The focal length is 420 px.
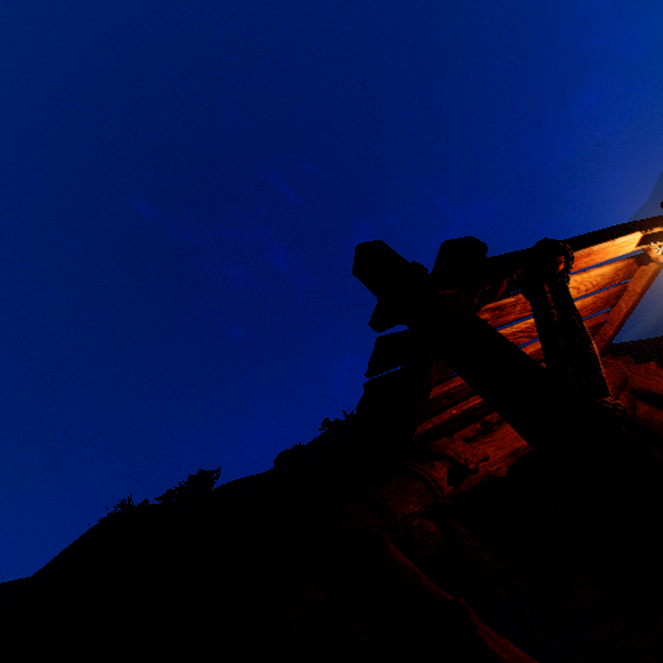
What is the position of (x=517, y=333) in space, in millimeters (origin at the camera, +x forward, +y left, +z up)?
(3999, -1823, -17)

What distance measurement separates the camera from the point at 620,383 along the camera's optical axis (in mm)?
5621

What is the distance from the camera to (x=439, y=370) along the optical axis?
10.5ft

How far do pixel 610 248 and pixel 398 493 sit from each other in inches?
105

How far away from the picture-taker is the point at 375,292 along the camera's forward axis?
2548mm

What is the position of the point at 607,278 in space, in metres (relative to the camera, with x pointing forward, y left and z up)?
(4.57, -3.07, 0.58)

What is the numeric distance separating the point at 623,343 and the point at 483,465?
6.66 meters

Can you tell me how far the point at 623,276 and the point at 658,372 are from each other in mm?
1685

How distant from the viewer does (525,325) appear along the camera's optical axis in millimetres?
4010

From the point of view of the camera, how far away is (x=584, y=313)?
478 cm

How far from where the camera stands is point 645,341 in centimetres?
864

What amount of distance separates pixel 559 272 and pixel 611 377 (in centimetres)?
359

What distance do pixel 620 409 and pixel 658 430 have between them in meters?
5.40

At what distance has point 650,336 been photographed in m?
57.8

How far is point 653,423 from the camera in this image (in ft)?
18.6

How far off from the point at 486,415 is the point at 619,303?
2.23m

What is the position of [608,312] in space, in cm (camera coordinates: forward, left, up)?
(539, -364, 25)

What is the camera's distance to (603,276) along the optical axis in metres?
4.45
